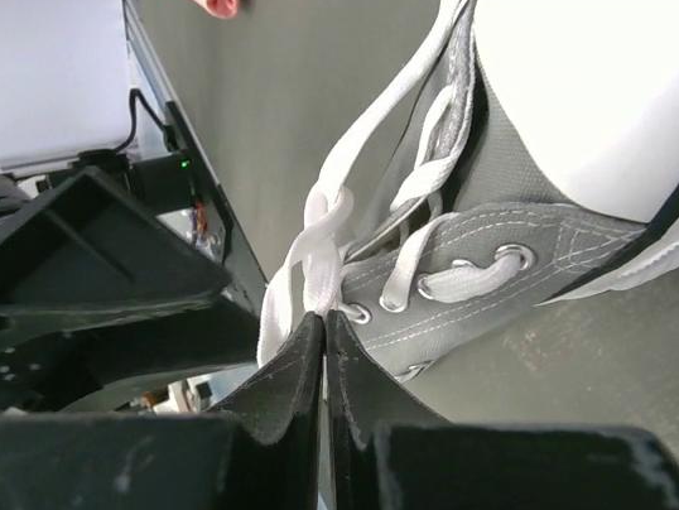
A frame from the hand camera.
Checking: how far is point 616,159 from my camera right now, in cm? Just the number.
9.6
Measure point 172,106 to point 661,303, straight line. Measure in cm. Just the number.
55.7
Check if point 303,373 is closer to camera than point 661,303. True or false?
true
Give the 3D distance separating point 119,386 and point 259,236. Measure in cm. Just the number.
25.0
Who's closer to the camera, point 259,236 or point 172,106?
point 259,236
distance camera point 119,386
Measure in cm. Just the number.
20.7
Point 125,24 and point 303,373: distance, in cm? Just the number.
76.4
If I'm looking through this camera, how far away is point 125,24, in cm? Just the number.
70.3
